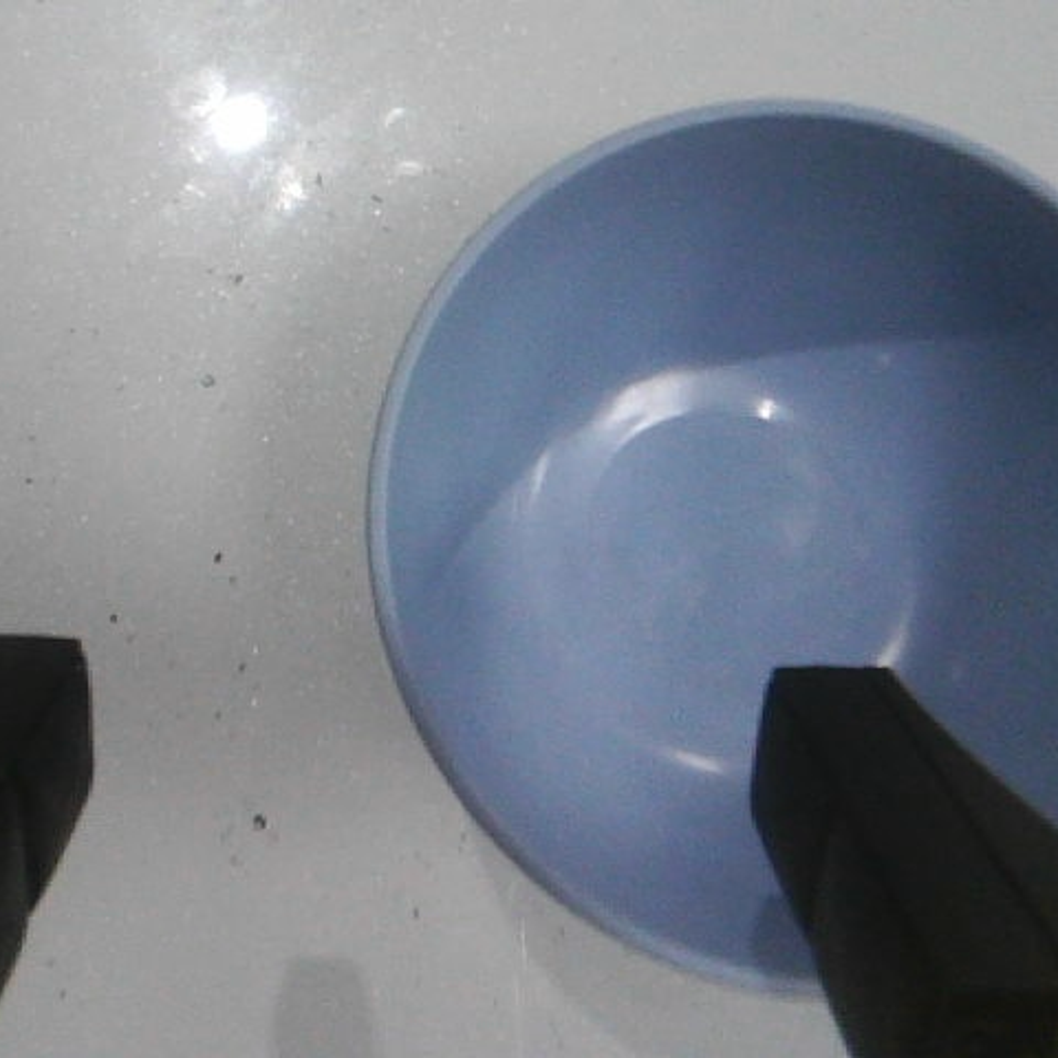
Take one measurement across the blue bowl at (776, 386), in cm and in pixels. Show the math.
Actual size ~ 13.6 cm
Opposite edges: (757, 106), (757, 984)
Apparent size = 984 - 106 = 878 px
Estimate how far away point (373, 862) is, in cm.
21.4
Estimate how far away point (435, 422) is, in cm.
18.6
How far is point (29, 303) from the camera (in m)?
0.233
